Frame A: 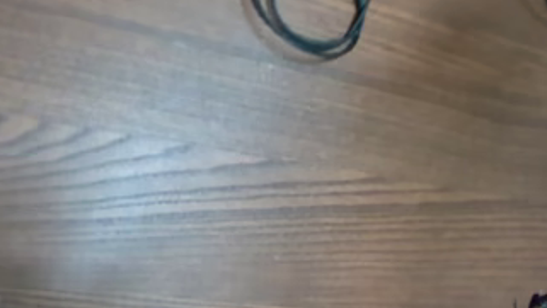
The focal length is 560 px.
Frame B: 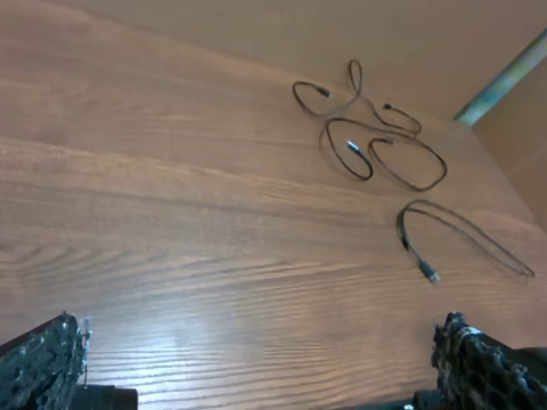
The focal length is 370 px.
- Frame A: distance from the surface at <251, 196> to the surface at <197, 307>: 9.8 cm
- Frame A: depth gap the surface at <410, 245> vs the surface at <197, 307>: 7.5 cm
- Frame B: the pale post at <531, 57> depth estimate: 103.4 cm
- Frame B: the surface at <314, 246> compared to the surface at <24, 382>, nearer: the surface at <24, 382>
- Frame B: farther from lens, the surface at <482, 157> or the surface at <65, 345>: the surface at <482, 157>
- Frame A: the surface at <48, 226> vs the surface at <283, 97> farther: the surface at <283, 97>
